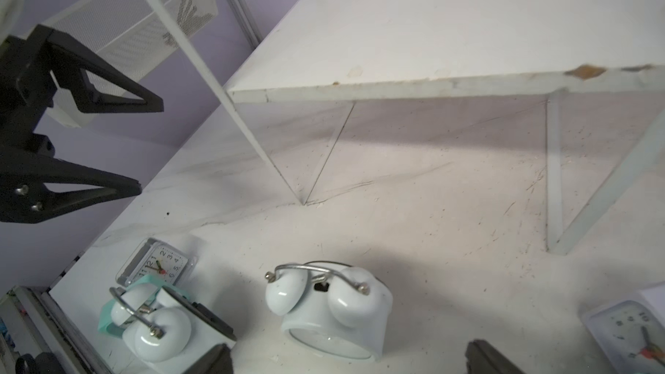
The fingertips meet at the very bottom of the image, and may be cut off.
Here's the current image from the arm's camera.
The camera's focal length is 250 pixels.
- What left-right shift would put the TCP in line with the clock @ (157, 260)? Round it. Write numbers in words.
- Left twenty-four centimetres.
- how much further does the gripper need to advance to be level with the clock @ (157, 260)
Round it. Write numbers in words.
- Nineteen centimetres.
